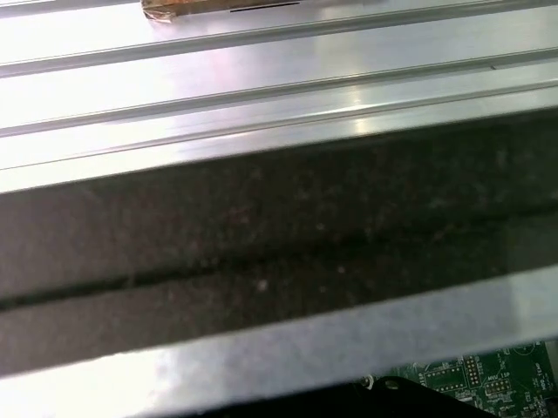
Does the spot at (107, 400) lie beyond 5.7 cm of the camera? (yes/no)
no
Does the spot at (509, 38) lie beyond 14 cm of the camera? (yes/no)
yes
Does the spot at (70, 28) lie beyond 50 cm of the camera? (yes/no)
no
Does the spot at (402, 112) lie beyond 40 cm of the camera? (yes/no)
no
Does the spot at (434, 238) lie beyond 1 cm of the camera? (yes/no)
yes
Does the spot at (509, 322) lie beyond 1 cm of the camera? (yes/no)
yes
